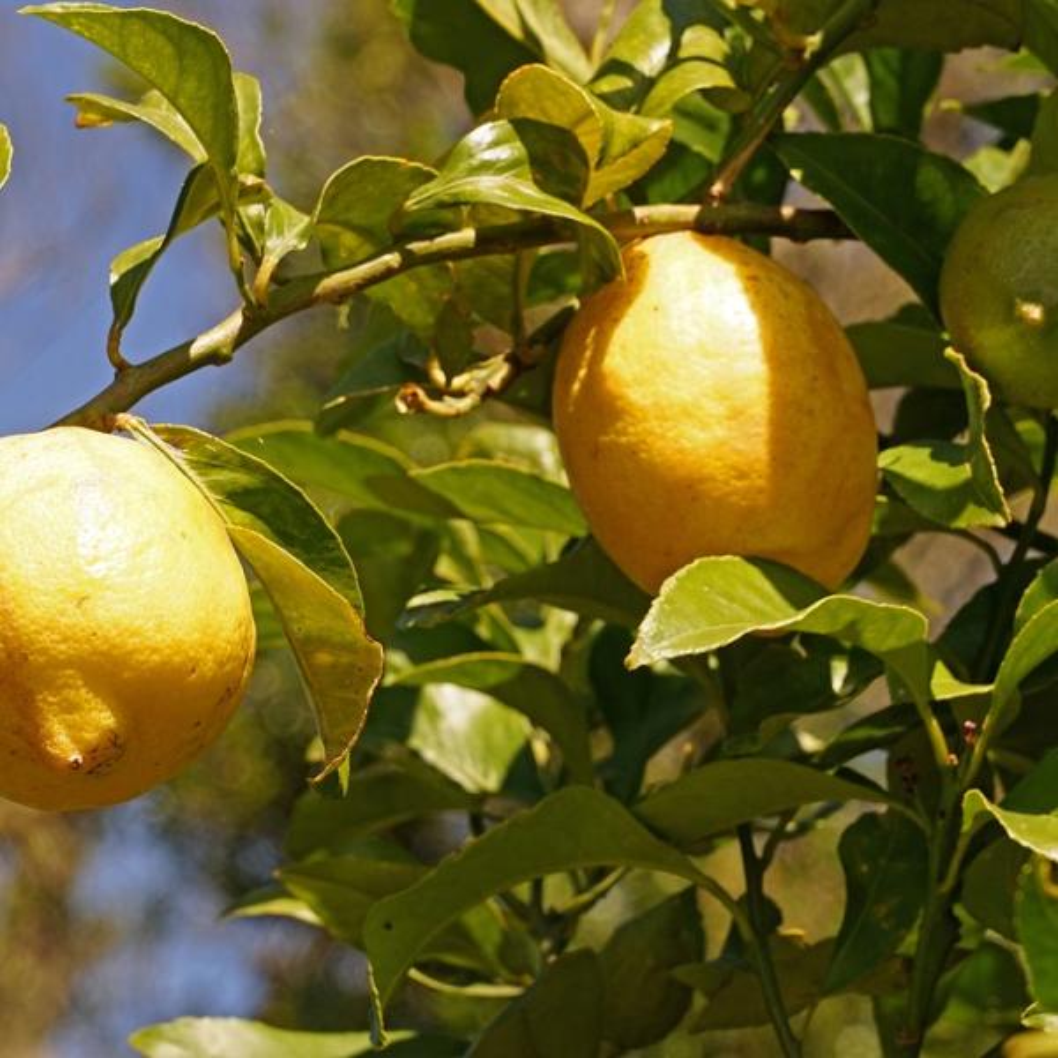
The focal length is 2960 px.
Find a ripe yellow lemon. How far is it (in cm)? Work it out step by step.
Position in the image: (716, 417)
Endpoints: (625, 251), (829, 586)
Apparent span = sqrt((829 - 625)^2 + (586 - 251)^2) = 392 px
Real span ≈ 8.2 cm
Depth = focal length * real span / apparent span = 2960 * 8.2 / 392 = 61.9 cm
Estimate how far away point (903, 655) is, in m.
0.614
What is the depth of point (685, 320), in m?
0.616
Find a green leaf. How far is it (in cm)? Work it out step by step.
Position in the image: (293, 579)
Endpoints: (187, 427), (364, 720)
Apparent span = sqrt((364 - 187)^2 + (720 - 427)^2) = 342 px
Real span ≈ 6.7 cm
Depth = focal length * real span / apparent span = 2960 * 6.7 / 342 = 58.0 cm
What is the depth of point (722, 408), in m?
0.608
